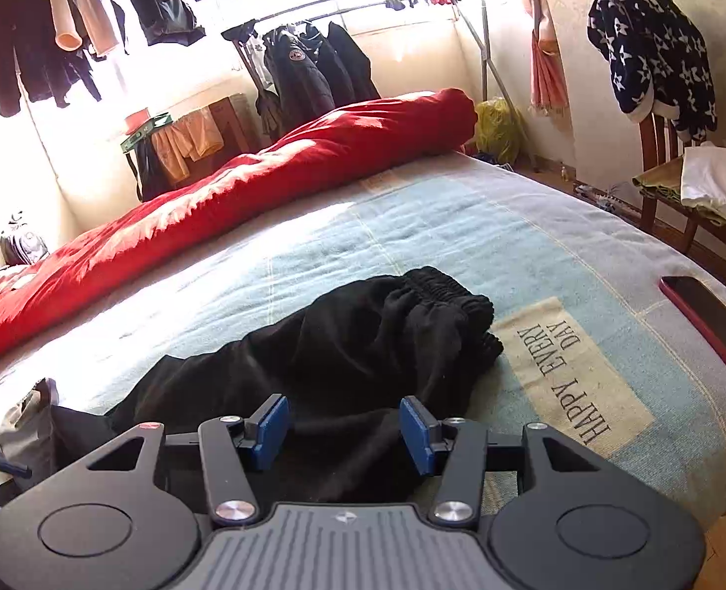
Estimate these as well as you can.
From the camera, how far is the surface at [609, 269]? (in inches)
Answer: Looks like 13.1 in.
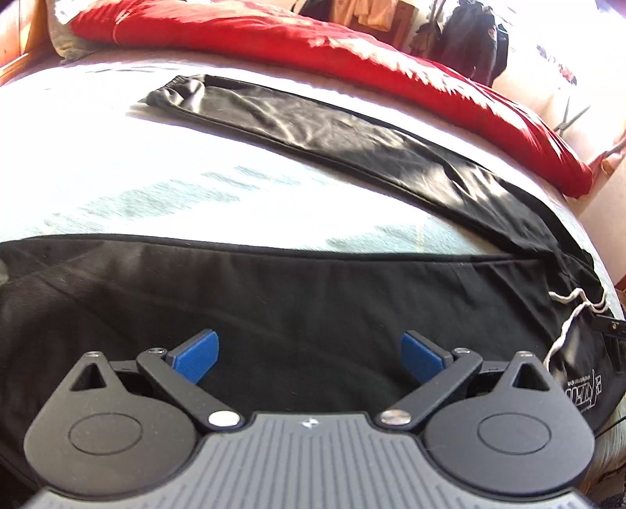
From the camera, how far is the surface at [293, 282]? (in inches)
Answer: Looks like 7.9 in.
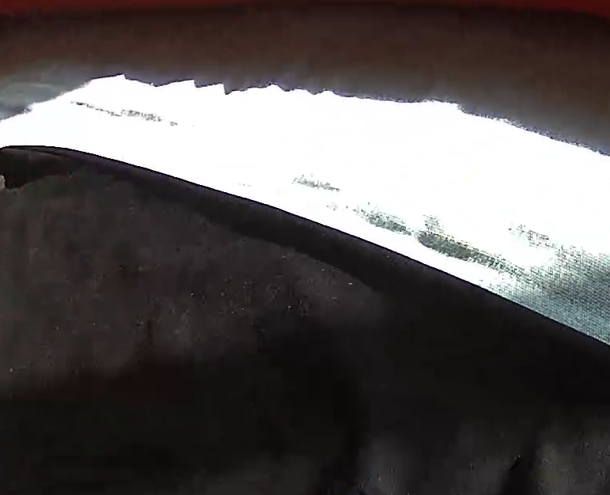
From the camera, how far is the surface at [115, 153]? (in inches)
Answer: Looks like 17.1 in.
